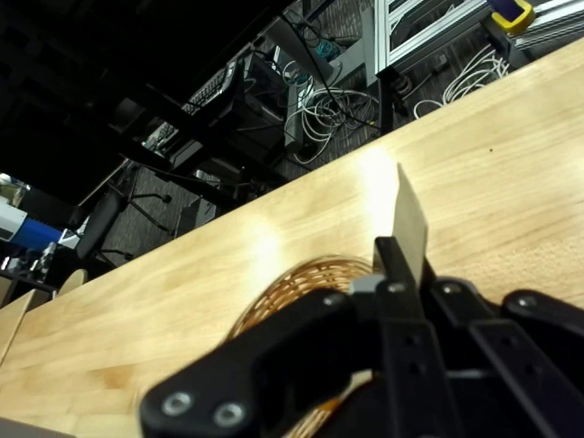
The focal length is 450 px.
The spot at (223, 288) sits 0.43 metres from the camera.
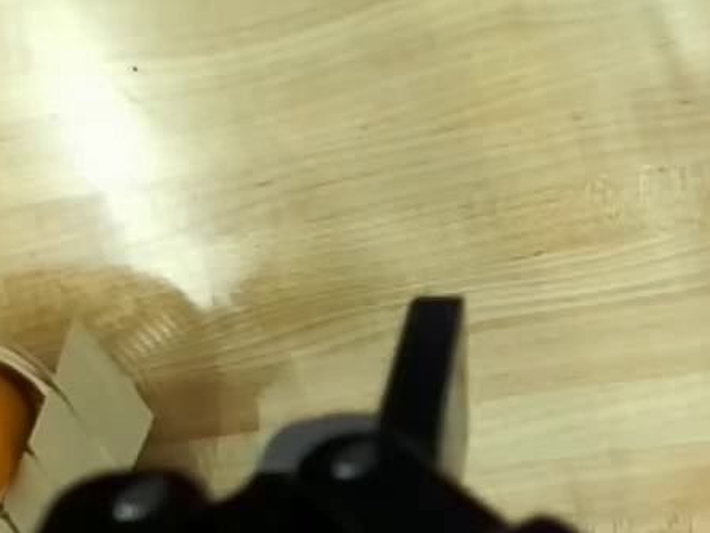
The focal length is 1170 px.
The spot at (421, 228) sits 0.45 metres from the camera.
